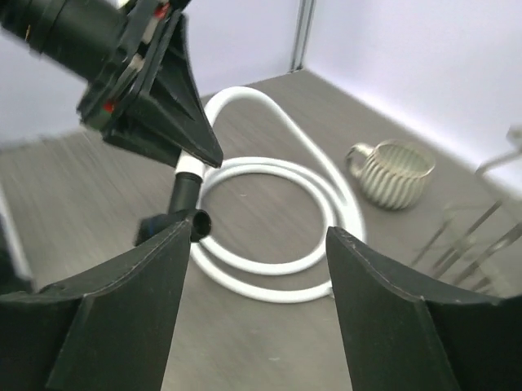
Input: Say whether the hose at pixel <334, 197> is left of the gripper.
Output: no
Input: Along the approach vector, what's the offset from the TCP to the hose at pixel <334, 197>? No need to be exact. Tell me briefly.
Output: About 231 millimeters along the axis.
